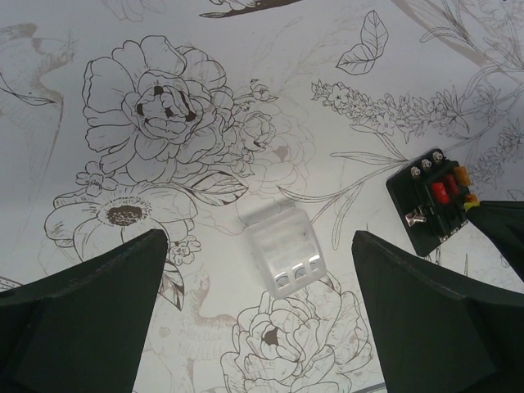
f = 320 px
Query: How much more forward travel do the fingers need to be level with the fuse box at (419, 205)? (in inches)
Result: 4.0 inches
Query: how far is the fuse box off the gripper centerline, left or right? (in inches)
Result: right 6.0 inches
